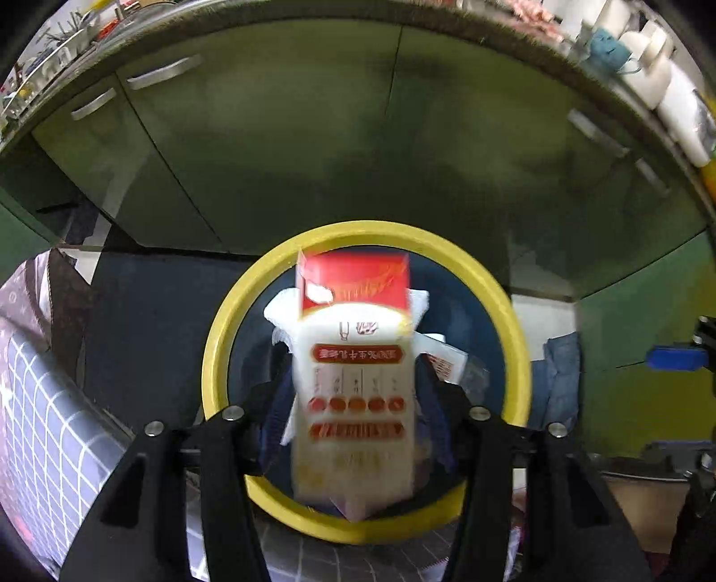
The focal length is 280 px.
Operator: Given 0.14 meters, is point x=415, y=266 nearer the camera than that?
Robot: no
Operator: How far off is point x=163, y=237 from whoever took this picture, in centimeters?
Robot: approx. 71.8 centimeters
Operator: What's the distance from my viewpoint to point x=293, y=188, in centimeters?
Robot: approx. 48.1 centimeters
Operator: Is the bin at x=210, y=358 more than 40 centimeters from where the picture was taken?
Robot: no
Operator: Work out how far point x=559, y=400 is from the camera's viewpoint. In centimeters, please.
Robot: approx. 77.2 centimeters
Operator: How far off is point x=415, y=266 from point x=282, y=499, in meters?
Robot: approx. 0.199 meters
